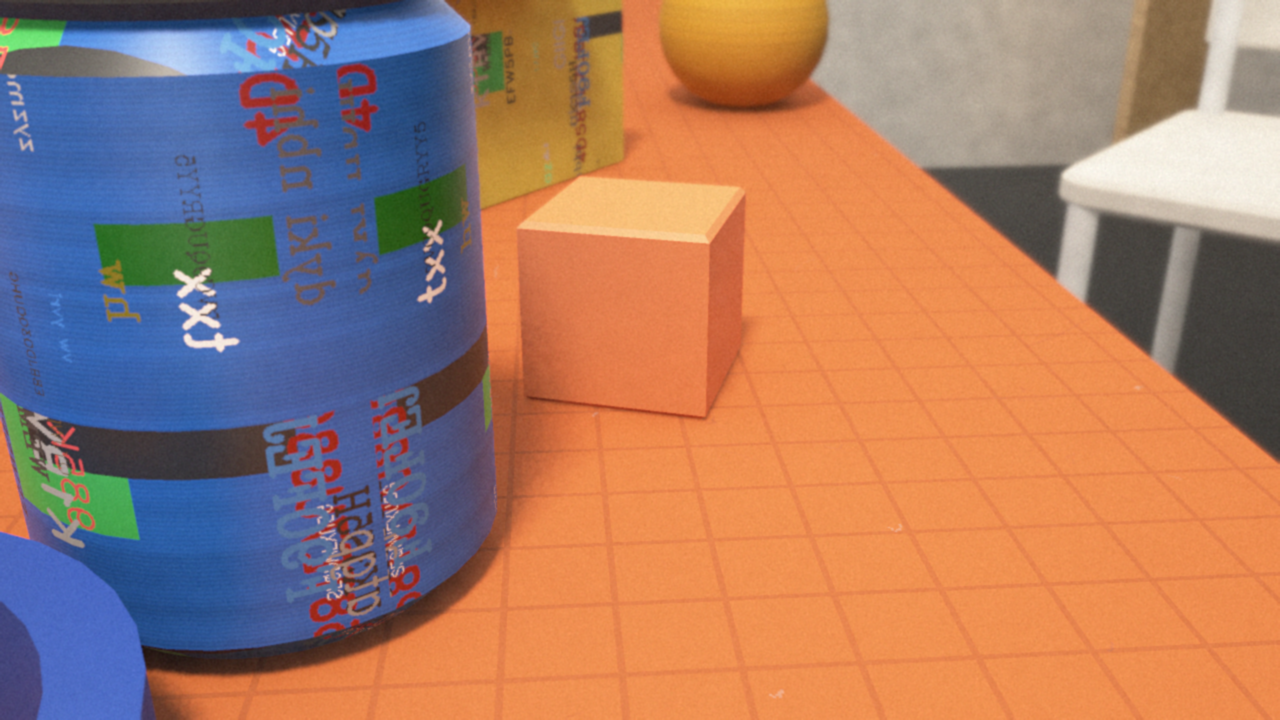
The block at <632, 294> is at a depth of 22 cm.
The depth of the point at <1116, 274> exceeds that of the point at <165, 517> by 209 cm.
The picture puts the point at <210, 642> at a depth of 15 cm.
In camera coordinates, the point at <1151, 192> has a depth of 104 cm.
